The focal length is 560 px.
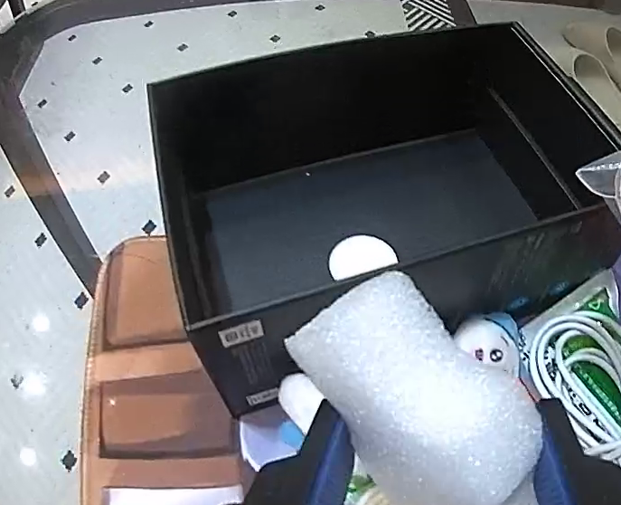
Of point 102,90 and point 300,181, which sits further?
point 102,90

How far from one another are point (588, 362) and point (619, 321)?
0.154ft

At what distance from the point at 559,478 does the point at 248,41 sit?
0.384m

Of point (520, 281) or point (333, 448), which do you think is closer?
point (333, 448)

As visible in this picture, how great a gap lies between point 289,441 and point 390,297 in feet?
0.384

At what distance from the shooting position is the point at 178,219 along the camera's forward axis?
0.620ft

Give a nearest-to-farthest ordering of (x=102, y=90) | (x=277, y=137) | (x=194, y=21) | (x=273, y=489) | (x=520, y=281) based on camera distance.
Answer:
1. (x=273, y=489)
2. (x=520, y=281)
3. (x=277, y=137)
4. (x=102, y=90)
5. (x=194, y=21)

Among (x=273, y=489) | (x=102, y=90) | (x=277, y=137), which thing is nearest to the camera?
(x=273, y=489)

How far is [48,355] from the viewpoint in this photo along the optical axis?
0.240 meters

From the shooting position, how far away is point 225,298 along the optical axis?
236 mm

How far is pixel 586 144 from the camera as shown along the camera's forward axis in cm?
21.0

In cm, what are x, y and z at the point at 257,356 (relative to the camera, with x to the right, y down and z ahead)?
(-1.7, 3.2, 17.0)

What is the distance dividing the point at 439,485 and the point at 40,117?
36.3 centimetres

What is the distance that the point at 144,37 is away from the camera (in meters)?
0.398

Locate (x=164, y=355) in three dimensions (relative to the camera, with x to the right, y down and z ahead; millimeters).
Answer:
(-62, 41, 223)

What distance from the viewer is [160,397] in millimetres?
213

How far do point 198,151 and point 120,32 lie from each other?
235 mm

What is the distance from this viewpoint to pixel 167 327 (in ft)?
0.756

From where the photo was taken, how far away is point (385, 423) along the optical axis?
92mm

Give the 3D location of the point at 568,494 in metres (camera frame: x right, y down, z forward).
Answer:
(0.040, 0.039, 0.076)

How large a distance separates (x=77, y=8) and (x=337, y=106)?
308 millimetres

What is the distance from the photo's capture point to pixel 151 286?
9.52 inches

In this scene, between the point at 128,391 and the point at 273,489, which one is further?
the point at 128,391
